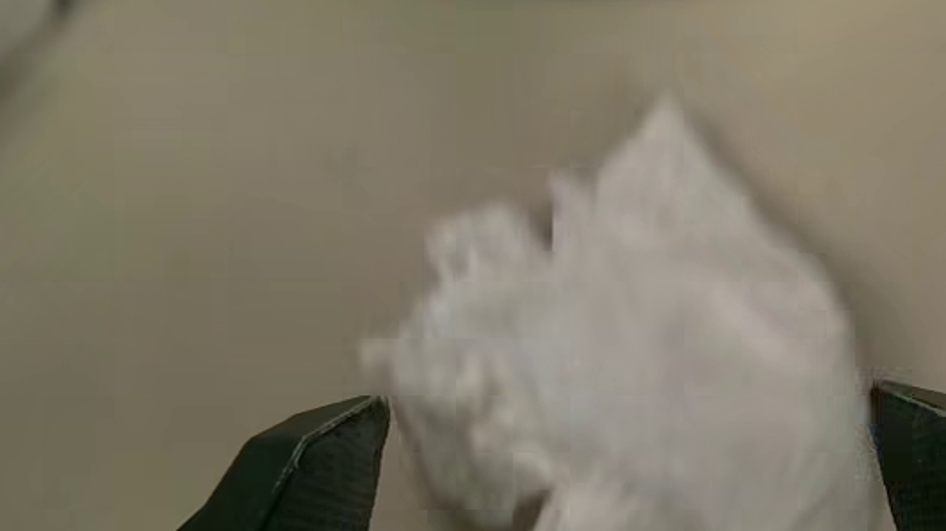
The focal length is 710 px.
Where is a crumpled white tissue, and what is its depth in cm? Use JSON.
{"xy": [652, 394], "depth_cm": 9.9}
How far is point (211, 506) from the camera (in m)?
0.066
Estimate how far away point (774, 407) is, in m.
0.096
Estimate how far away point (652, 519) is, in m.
0.095
